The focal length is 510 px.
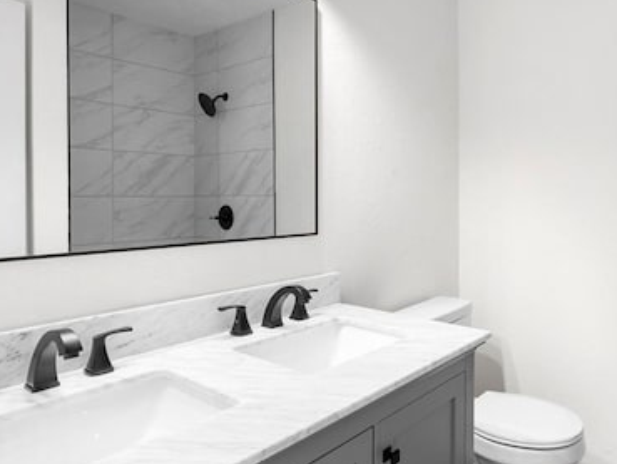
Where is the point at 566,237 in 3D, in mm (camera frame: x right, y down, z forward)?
(1131, 24, 2110)

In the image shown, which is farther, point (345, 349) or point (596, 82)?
point (596, 82)

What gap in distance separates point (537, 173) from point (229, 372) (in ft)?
5.51

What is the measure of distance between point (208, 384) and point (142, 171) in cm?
57

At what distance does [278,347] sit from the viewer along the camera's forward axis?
1440 mm

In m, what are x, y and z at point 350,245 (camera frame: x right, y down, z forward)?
(0.16, 0.05, 1.91)

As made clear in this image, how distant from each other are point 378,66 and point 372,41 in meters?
0.10

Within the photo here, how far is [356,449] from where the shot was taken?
106 cm

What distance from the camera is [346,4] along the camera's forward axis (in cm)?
184

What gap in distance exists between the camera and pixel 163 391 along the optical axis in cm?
118

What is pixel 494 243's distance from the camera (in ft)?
7.73

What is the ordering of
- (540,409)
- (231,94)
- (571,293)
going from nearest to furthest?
(231,94)
(540,409)
(571,293)

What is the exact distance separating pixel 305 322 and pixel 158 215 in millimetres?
526

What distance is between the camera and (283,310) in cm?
167

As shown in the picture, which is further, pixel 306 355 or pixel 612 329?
pixel 612 329

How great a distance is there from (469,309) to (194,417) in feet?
4.80

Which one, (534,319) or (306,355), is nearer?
(306,355)

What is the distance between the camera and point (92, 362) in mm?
1175

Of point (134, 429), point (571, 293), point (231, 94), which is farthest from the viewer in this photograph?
point (571, 293)

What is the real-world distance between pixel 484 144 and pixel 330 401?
1.76 metres

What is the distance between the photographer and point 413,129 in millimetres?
2174

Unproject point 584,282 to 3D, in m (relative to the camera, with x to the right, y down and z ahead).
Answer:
(1.19, 0.22, 2.07)

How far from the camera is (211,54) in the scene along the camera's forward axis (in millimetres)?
1457
